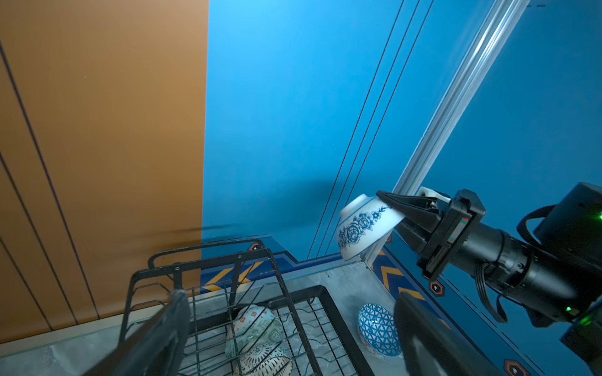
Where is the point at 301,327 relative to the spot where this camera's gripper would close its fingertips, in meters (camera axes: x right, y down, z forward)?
(0.011, 0.133, 0.195)

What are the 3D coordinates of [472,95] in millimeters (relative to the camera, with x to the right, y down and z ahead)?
(446, -207, 525)

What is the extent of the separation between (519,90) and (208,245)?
2.450ft

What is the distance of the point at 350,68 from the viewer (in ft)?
1.325

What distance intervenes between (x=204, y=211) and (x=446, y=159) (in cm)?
63.2

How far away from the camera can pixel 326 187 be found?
21.76 inches

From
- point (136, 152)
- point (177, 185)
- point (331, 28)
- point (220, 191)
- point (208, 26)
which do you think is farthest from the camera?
point (220, 191)

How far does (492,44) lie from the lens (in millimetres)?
476

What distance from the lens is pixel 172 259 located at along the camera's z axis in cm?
46.5

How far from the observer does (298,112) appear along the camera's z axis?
0.408 metres

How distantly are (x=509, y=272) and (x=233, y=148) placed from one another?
404 millimetres

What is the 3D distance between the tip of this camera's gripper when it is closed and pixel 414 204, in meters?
0.250

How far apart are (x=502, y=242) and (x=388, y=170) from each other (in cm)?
41.5

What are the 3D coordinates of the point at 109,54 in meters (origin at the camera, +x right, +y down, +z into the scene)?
(-0.227, -0.151, 0.260)

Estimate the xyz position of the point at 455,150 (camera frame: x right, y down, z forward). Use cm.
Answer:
(43.1, -8.4, 56.1)

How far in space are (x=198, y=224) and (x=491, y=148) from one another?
2.257ft

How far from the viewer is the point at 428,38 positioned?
44.1cm

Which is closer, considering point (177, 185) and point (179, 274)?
point (179, 274)

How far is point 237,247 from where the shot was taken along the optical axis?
530 millimetres

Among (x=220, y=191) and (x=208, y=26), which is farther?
(x=220, y=191)

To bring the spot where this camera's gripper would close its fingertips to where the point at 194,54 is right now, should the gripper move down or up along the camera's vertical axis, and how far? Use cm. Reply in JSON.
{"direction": "up", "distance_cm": 22.1}

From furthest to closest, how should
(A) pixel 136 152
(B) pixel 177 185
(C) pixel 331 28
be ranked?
(B) pixel 177 185 > (C) pixel 331 28 > (A) pixel 136 152

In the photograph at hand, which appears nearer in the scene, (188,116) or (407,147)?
(188,116)

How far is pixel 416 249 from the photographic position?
252 millimetres

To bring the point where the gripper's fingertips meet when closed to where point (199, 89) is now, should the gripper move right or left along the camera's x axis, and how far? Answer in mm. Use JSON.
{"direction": "left", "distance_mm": 142}

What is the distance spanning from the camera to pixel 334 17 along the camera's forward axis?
1.132 feet

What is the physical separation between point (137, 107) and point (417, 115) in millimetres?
605
